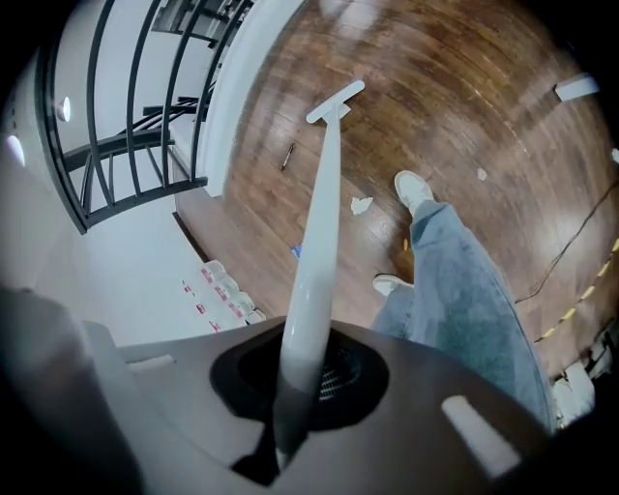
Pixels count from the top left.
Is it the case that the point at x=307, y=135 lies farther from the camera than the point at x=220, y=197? No
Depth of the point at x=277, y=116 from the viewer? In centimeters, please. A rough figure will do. 55 cm
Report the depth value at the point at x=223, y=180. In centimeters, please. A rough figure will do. 94 cm
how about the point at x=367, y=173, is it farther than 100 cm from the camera No
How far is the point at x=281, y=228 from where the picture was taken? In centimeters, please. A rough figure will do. 84 cm
